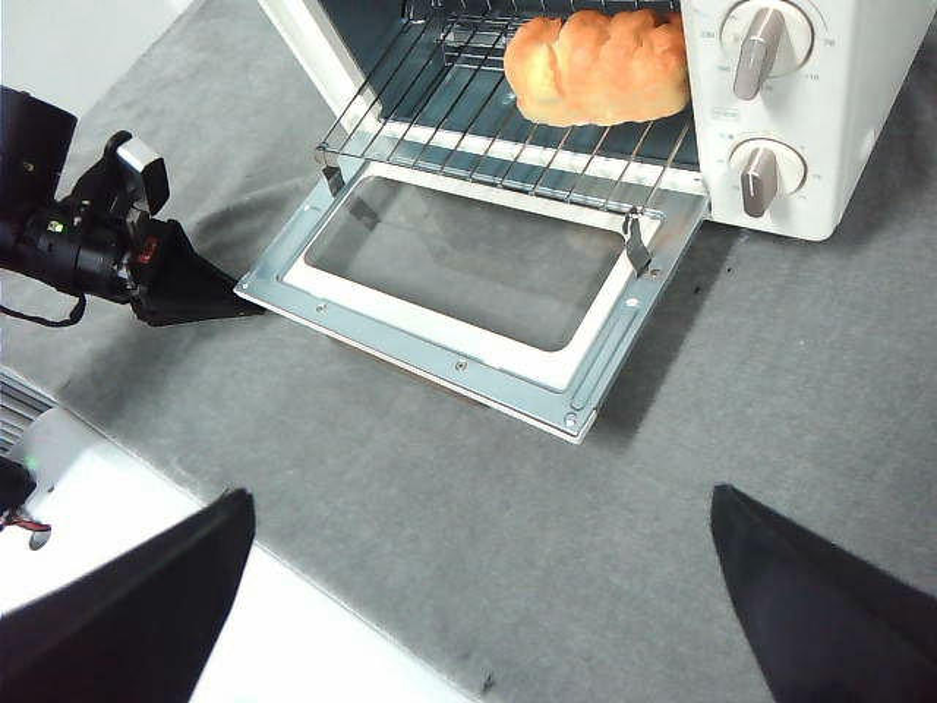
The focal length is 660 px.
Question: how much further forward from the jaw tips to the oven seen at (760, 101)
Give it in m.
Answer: 0.211 m.

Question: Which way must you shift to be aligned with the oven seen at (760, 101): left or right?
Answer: Right.

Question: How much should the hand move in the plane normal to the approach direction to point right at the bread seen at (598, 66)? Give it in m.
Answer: 0.060 m right and 0.084 m up.

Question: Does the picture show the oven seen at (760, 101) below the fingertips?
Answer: No.

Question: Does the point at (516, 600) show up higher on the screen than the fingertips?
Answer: No.

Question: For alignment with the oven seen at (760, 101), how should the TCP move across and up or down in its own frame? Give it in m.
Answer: 0.124 m right and 0.068 m up.

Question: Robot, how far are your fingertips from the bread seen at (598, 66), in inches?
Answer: 11.3 in.

